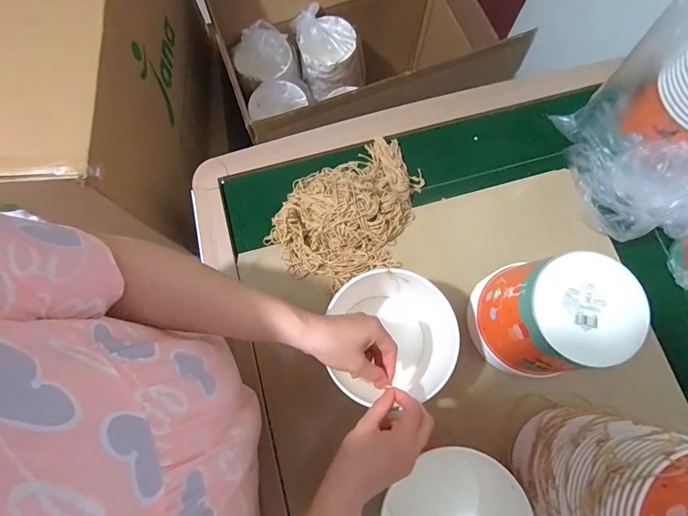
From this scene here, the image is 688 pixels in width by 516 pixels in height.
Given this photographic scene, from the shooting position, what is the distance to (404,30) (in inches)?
50.26

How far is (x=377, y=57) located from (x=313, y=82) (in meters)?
0.319

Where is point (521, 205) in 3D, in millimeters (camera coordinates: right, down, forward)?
(296, -87, 635)

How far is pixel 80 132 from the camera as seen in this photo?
0.727 metres

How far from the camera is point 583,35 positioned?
1.103 meters

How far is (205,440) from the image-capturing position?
306mm

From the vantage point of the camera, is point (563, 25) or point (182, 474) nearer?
point (182, 474)

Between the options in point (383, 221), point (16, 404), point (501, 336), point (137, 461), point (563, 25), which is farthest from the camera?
point (563, 25)

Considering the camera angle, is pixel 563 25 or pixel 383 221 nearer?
pixel 383 221

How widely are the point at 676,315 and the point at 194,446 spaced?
0.832 m

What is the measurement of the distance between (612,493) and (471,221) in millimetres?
404

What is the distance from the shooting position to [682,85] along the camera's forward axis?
0.517 meters

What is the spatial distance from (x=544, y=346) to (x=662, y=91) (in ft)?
1.376

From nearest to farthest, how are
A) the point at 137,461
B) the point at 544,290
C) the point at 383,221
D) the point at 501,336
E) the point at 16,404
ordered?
1. the point at 16,404
2. the point at 137,461
3. the point at 544,290
4. the point at 501,336
5. the point at 383,221

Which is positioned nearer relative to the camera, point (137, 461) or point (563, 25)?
point (137, 461)

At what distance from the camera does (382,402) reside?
41.6 centimetres

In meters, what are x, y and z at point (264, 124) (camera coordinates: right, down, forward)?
(-0.164, -0.274, 0.787)

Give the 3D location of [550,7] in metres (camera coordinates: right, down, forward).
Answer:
(0.576, -0.701, 1.067)

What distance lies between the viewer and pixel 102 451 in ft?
0.753

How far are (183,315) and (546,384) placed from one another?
0.512 meters

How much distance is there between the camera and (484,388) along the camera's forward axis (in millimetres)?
572

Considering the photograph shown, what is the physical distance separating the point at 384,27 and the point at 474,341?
3.676 feet

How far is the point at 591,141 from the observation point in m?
0.655
